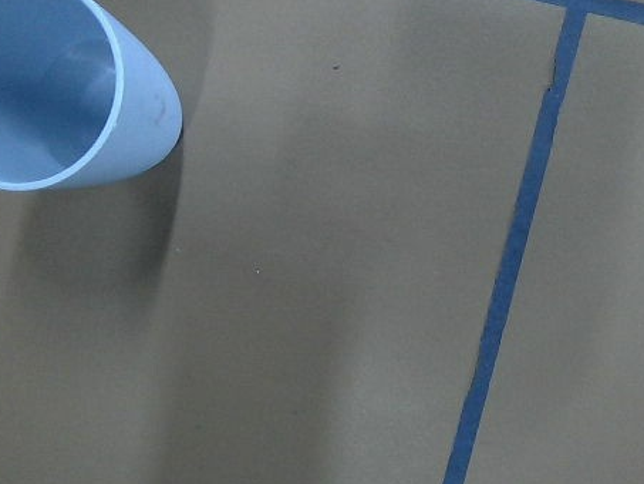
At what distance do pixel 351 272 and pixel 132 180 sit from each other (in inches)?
4.85

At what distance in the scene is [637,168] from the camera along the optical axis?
316mm

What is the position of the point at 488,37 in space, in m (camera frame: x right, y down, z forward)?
(0.083, -0.102, 0.321)

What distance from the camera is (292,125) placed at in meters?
0.333

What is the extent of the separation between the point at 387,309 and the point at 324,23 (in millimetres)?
148

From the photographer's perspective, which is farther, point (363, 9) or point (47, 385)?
point (47, 385)

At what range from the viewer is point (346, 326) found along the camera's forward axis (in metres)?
0.335

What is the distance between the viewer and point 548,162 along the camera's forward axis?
32.1cm

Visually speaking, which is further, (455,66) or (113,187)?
(113,187)

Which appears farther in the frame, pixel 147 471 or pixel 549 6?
pixel 147 471

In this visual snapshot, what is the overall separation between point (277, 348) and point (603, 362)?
0.162 meters

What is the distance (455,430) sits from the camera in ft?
1.089

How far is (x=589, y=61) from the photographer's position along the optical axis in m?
0.316

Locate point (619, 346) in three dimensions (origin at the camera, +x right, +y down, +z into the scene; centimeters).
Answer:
(14.6, 5.1, 32.1)

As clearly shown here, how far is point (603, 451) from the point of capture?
12.78 inches

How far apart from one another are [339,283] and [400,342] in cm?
4.2

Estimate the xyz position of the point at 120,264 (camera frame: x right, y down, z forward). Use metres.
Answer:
(-0.105, 0.011, 0.346)

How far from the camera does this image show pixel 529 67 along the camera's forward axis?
319mm

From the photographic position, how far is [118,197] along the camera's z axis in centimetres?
34.5

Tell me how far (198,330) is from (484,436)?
154mm

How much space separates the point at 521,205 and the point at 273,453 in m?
0.177
